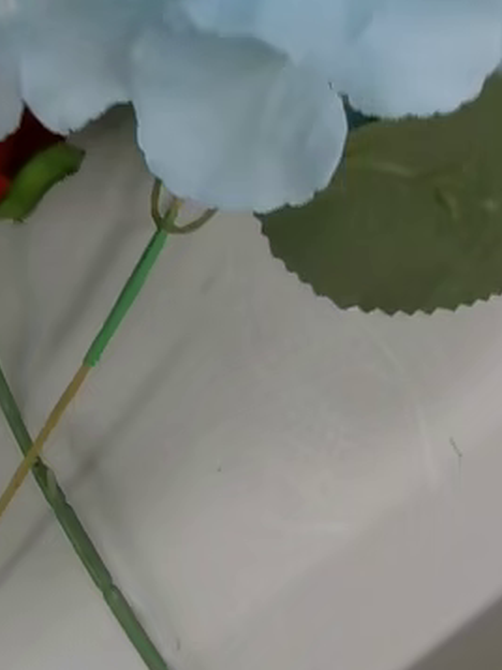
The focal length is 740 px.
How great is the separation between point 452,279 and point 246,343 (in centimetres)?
6.5

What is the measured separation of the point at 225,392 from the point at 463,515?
8.2 cm

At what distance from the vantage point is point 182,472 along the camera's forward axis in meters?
0.225

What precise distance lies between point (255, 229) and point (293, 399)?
0.053 m

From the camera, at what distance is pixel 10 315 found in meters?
0.219

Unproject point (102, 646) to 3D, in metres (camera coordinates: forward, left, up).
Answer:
(0.225, 0.046, -0.098)

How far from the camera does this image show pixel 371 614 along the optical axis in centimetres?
23.1

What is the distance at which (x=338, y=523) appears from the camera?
0.229 metres

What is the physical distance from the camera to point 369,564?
0.230 m

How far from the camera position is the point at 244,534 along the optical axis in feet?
0.745

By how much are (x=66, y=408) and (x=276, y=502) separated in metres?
0.070

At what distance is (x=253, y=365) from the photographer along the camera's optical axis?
0.225 m

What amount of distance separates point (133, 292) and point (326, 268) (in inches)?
2.29

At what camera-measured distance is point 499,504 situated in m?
0.232

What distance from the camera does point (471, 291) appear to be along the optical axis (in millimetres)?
228

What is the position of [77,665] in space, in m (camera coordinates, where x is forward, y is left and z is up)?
(0.225, 0.054, -0.104)

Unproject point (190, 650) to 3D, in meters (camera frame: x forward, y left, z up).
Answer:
(0.227, 0.019, -0.098)

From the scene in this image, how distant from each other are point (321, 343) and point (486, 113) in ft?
0.274
